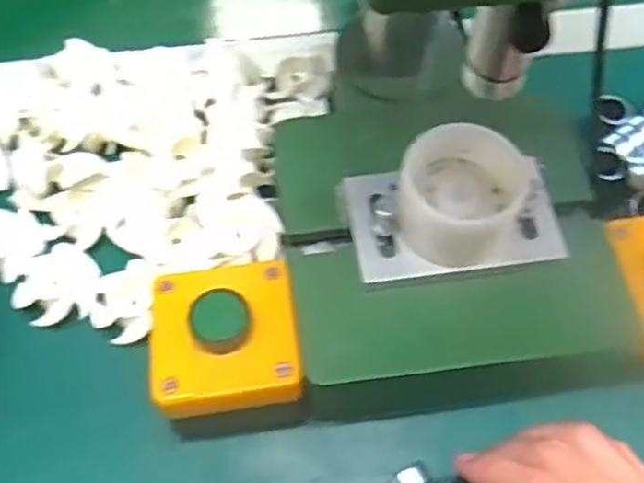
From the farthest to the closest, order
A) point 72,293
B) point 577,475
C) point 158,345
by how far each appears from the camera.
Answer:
point 72,293, point 158,345, point 577,475

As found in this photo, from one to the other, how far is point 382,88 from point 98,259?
18.7cm

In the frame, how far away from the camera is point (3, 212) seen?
417mm

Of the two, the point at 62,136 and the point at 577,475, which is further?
the point at 62,136

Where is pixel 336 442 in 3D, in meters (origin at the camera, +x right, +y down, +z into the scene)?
(0.008, 0.104, 0.369)

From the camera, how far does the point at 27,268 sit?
1.313 ft

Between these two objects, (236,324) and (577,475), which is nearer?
(577,475)

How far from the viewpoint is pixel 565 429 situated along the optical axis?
32.7 cm

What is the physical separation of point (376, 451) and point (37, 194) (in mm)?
241

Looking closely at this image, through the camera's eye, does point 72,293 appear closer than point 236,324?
No

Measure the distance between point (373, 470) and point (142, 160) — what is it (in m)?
0.22

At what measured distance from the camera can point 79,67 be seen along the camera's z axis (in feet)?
1.55

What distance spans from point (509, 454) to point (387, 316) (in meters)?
0.08

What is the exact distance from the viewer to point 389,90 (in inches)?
15.62

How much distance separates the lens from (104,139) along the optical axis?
432mm

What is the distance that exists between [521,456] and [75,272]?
0.830 feet

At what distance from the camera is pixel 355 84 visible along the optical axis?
401 millimetres

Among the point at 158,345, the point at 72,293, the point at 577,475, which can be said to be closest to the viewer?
the point at 577,475

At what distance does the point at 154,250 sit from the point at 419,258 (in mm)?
148

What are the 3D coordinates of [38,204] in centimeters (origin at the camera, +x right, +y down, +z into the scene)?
(-16.4, -2.1, 41.6)

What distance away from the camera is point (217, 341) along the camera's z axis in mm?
328

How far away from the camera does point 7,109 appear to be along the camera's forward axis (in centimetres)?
44.5

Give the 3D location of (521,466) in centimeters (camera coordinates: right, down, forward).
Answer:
(8.6, 9.7, 30.5)
